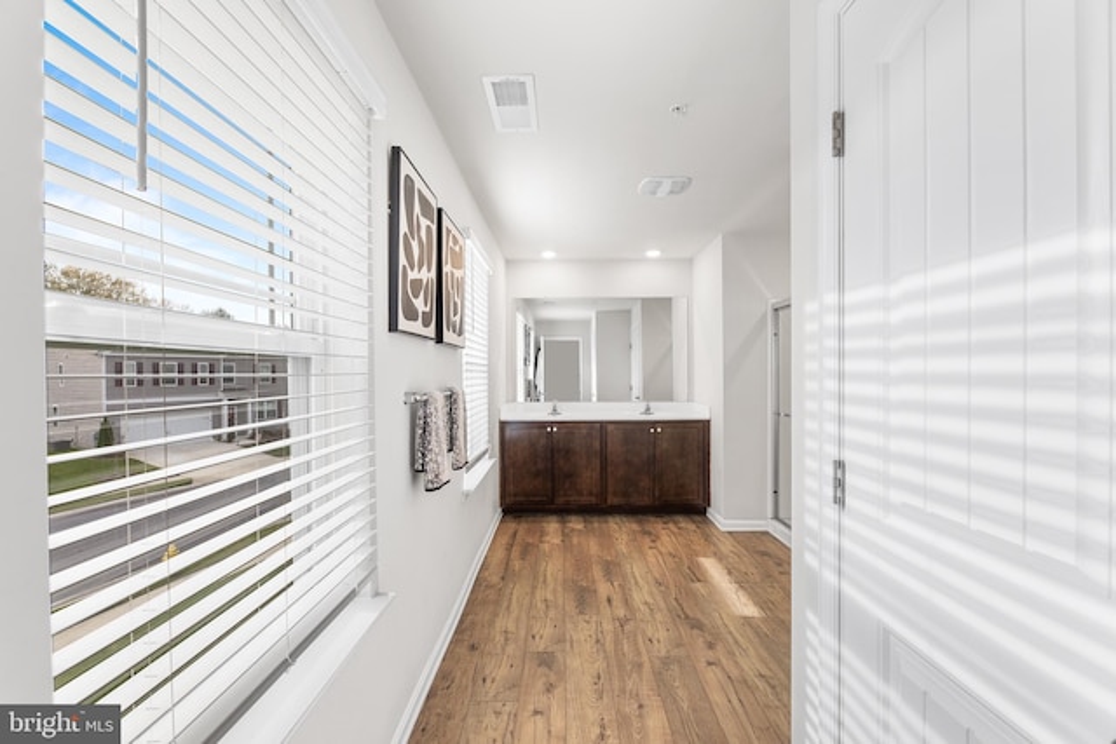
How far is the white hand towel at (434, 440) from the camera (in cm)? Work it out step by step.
Endpoints: (432, 390), (437, 490)
True size ≈ 39.2 cm
Apparent size = √((437 − 432)² + (490 − 390)²) = 100 px
Focal length ≈ 540 px
Distance from the camera = focal length × true size / apparent size = 540 × 39.2 / 100 = 211.7 cm
